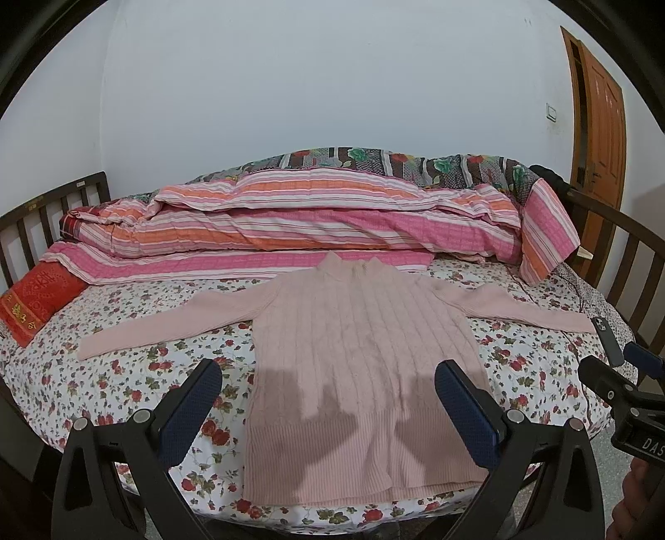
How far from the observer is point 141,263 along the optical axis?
1.995 ft

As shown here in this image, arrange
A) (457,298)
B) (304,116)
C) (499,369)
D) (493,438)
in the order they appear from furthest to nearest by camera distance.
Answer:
(304,116) → (457,298) → (499,369) → (493,438)

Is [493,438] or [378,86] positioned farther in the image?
[378,86]

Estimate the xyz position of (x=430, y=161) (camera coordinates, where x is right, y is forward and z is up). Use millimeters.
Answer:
(331, 711, 414)

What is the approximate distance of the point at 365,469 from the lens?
22.9 centimetres

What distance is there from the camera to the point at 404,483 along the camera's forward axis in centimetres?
21.7

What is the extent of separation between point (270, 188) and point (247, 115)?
38.1cm

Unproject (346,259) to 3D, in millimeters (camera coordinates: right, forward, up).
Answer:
(45, 634, 74)

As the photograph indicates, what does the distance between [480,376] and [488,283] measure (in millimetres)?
255

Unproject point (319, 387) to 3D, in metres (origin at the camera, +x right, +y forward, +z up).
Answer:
(-0.012, 0.315, -0.128)

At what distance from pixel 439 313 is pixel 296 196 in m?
0.421

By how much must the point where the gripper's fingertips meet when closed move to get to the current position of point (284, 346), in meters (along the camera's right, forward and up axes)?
(-0.068, 0.251, -0.054)

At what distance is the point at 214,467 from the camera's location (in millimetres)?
218

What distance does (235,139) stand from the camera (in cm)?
73.9

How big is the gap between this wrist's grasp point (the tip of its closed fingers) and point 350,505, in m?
0.205

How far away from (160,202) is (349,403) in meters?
0.710

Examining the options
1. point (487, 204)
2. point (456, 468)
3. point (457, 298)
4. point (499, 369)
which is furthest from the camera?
point (487, 204)

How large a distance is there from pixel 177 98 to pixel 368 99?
2.384 ft

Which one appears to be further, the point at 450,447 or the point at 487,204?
the point at 487,204

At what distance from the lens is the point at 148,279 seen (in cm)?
55.6

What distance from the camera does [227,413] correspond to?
277 mm

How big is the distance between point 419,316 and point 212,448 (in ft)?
1.282

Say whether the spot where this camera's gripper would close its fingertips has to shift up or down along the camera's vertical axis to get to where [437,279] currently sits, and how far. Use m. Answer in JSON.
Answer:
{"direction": "up", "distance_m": 0.057}

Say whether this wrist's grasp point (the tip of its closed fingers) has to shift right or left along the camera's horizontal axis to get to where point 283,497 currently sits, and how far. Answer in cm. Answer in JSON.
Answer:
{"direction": "left", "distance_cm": 4.7}

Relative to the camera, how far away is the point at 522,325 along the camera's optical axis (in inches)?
15.92

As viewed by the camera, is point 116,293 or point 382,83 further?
point 382,83

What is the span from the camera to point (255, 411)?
28.2 centimetres
